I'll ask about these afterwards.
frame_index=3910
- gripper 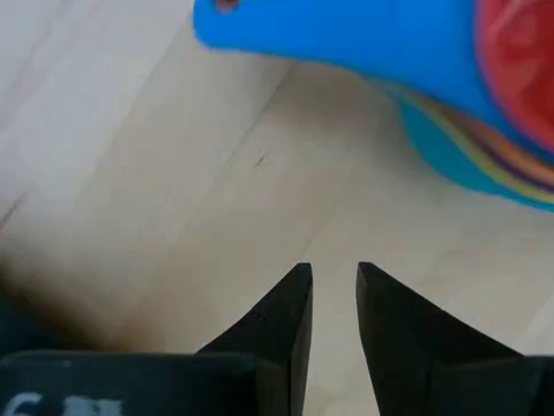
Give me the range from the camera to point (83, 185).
It's 6.5 inches away.
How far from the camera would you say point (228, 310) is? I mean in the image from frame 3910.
The camera is 6.4 inches from point (228, 310).
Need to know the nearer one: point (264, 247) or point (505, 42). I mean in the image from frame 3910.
Closer: point (505, 42)
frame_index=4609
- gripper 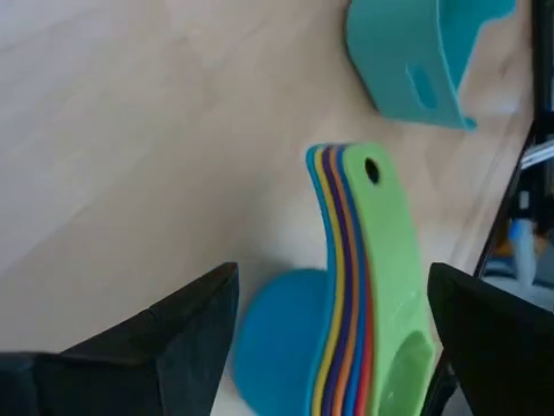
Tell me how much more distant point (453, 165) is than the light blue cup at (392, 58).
7.1 inches.
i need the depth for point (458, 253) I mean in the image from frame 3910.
The camera is 5.9 inches from point (458, 253).
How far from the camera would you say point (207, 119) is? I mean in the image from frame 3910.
6.2 inches or so.
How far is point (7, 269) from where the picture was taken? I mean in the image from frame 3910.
It's about 6.8 inches away.
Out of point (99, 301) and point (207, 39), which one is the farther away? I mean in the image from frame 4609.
Point (207, 39) is more distant.
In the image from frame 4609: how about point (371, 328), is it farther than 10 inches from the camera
nope
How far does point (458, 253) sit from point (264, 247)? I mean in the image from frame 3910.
My estimate is 3.2 inches.
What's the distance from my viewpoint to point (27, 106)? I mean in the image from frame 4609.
Roughly 4.5 inches.
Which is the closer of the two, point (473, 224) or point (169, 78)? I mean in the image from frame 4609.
Pretty sure it's point (169, 78).
